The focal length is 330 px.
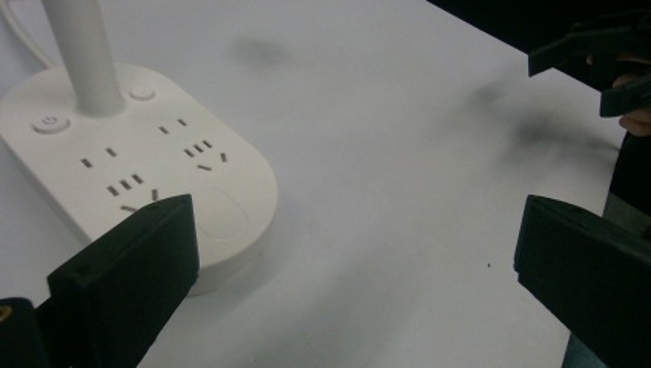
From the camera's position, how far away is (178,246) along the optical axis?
78mm

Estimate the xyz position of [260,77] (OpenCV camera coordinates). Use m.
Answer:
(-0.061, -0.099, 0.309)

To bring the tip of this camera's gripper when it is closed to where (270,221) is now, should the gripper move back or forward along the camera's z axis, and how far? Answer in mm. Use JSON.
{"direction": "forward", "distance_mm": 64}

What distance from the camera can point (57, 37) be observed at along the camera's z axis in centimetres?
16.1

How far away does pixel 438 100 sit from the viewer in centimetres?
36.1

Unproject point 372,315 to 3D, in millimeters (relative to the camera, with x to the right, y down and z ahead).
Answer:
(27, 75, 190)

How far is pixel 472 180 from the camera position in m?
0.288

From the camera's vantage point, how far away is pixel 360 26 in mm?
431

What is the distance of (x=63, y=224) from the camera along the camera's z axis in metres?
0.180

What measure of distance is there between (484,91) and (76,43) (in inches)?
15.63

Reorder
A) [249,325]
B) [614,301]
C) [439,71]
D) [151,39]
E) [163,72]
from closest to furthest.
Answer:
[614,301], [249,325], [163,72], [151,39], [439,71]

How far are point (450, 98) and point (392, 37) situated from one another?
128 mm

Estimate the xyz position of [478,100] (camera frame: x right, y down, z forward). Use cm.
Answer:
(17.6, -9.7, 38.3)

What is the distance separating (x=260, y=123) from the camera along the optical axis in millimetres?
270

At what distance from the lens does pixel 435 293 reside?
0.208m

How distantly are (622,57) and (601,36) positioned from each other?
0.092 feet

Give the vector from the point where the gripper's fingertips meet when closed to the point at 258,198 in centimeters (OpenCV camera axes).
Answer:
(-4.7, 0.0, 7.1)

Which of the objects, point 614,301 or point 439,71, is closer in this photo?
point 614,301

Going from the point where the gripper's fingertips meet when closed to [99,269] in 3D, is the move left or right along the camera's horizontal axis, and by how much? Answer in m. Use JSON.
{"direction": "left", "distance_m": 0.049}

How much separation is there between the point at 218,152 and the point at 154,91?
67mm

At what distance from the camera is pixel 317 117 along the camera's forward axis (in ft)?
0.959

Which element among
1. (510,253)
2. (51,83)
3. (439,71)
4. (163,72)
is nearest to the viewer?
(51,83)

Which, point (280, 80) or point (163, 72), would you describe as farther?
point (280, 80)

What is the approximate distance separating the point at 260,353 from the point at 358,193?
12.6cm

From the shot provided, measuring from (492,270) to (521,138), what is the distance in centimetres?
18.7

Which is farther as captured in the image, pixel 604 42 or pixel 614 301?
pixel 604 42

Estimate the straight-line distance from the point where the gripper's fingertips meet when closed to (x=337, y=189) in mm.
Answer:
131
